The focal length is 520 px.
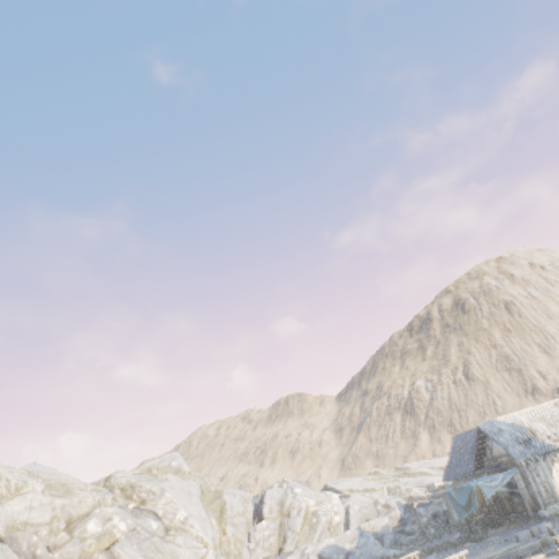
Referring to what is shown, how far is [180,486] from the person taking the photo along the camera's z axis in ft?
133

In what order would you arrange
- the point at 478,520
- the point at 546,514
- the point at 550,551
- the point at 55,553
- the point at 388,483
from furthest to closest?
the point at 388,483 → the point at 478,520 → the point at 55,553 → the point at 546,514 → the point at 550,551

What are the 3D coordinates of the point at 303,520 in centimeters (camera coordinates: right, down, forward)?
(201, 1914, 3897)

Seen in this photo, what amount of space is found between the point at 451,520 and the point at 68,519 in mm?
27679

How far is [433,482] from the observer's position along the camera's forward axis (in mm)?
47654

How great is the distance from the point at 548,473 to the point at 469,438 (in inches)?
320

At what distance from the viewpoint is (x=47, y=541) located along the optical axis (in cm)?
3161

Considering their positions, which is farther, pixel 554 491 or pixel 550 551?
pixel 554 491

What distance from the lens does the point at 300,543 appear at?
37.2 metres

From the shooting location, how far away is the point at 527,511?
2941cm

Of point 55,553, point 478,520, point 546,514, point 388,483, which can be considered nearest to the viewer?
point 546,514

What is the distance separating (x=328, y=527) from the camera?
129ft

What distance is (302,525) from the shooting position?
38523 mm

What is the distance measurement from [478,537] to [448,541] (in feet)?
8.82

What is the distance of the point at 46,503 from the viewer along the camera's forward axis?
107 feet

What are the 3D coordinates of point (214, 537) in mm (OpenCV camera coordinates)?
(-4690, 19246, 37066)

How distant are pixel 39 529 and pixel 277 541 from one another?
1663 cm

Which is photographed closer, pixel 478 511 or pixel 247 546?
pixel 478 511

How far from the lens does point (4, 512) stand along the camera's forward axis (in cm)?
3032

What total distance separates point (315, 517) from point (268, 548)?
4.38 meters

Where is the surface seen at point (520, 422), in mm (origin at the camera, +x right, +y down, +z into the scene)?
(16469, 9811, 33268)

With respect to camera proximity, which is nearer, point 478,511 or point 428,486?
point 478,511

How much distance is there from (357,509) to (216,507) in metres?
11.8
